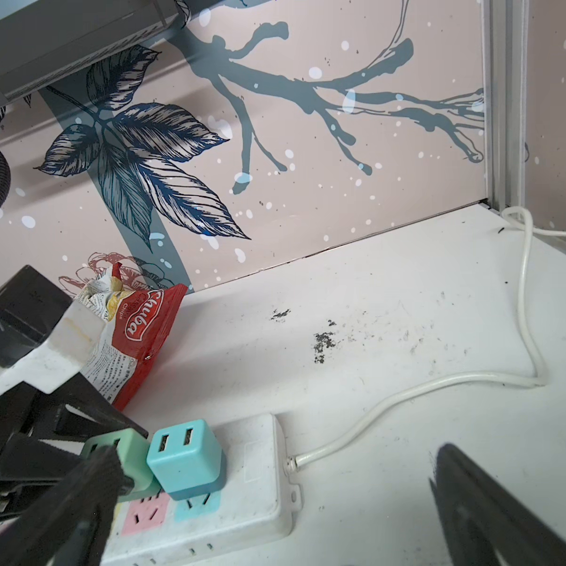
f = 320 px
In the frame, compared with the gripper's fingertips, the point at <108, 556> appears lower.
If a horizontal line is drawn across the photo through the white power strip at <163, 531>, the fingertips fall above it.
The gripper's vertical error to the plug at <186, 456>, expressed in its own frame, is 10.3 cm down.
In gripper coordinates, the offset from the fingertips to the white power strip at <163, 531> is 7.6 cm left, 15.6 cm down and 6.0 cm forward.
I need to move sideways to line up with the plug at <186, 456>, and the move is 5.7 cm left.
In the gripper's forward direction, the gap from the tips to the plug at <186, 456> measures 7.4 cm.
